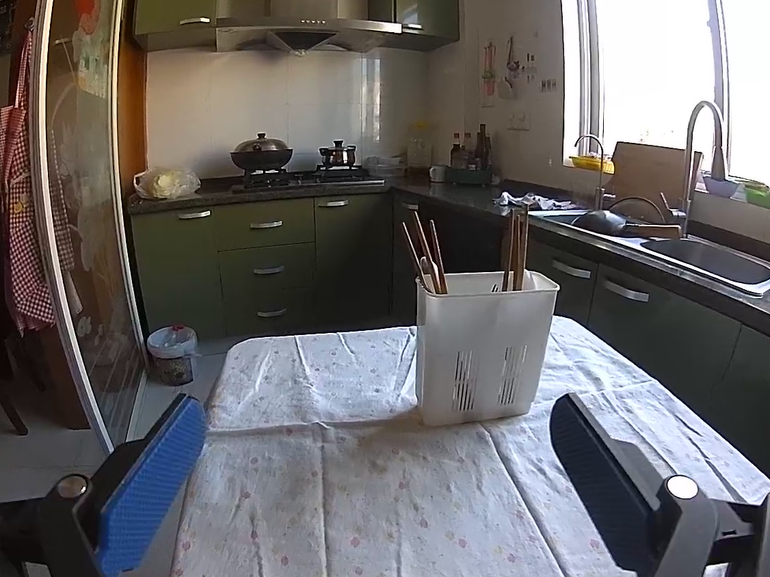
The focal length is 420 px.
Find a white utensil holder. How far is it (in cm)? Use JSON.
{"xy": [483, 348], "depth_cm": 40.8}
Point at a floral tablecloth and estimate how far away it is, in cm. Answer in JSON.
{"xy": [381, 553], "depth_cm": 28.1}
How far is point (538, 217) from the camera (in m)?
1.19
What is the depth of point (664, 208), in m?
1.10
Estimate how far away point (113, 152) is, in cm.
144.0
